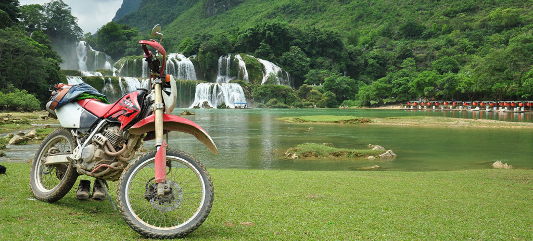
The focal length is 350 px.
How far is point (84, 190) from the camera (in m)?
4.94
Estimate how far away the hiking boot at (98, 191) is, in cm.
488.3
